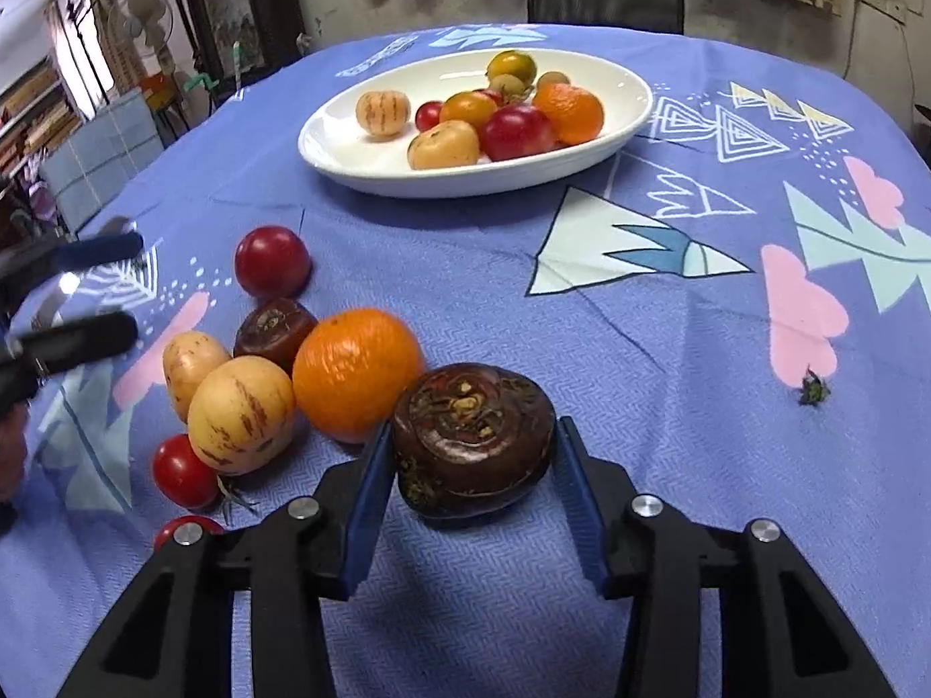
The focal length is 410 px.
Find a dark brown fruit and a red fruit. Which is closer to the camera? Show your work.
Dark brown fruit: at (473, 429), depth ≈ 10.3 cm
Red fruit: at (271, 256), depth ≈ 18.1 cm
Compare the depths: 10.3 < 18.1
Closer to the camera: dark brown fruit
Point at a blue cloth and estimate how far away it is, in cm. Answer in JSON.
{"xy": [771, 232], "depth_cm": 18.2}
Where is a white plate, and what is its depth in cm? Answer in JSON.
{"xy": [334, 144], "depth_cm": 28.1}
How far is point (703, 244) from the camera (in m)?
0.181
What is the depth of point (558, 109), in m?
0.214
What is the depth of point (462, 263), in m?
0.195
